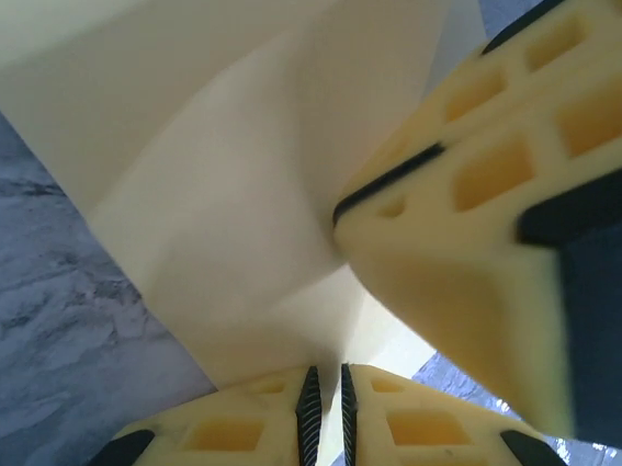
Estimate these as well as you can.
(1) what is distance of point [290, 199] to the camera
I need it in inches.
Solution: 3.2 inches
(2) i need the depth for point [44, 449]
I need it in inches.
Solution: 2.6 inches
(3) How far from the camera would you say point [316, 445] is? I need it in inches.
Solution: 3.5 inches
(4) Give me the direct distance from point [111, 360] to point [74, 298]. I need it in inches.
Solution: 0.5 inches
